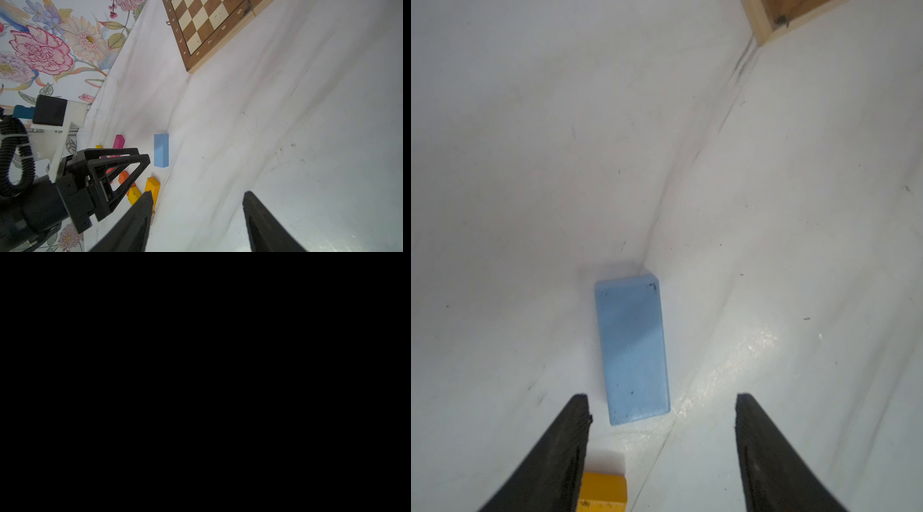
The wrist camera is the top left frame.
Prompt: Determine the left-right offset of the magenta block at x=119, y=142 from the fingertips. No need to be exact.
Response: For the magenta block at x=119, y=142: 9 inches left.

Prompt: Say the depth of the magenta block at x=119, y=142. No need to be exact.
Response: Roughly 15 inches.

